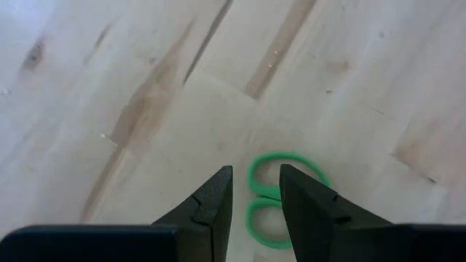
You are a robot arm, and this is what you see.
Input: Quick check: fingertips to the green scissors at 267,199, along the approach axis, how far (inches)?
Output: 0.8
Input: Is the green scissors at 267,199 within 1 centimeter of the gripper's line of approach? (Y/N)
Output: N
